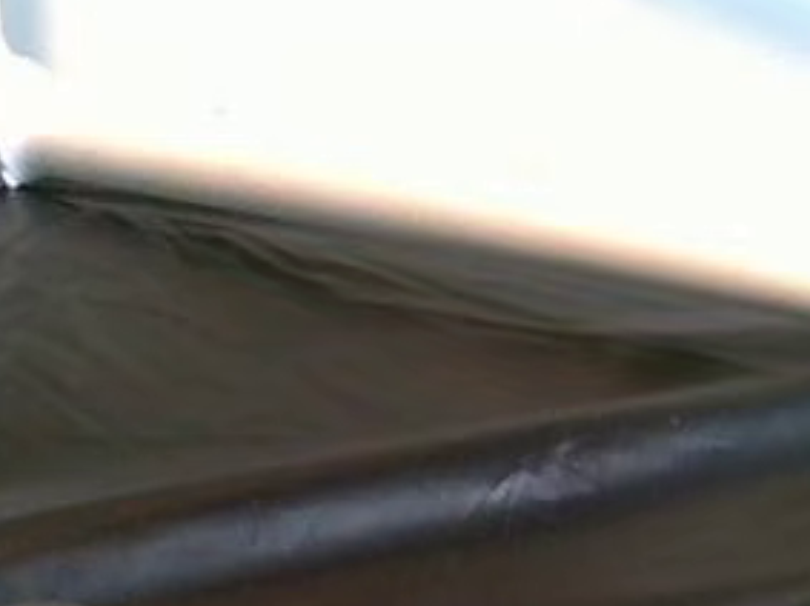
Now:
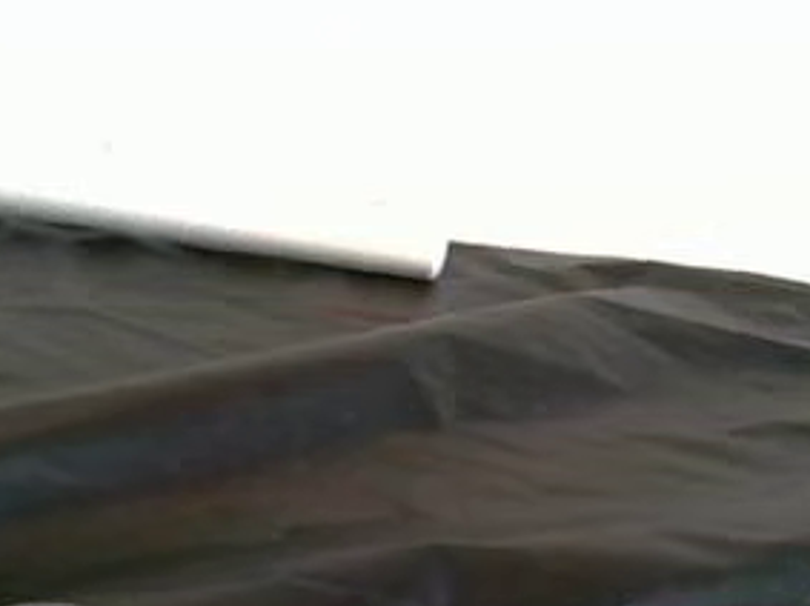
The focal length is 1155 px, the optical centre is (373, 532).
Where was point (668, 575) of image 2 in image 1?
out of view
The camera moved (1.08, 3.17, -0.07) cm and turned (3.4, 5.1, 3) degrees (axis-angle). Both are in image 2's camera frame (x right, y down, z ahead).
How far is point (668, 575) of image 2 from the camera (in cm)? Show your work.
In image 1: out of view, so can't triangulate
Depth ≈ 26.9 cm
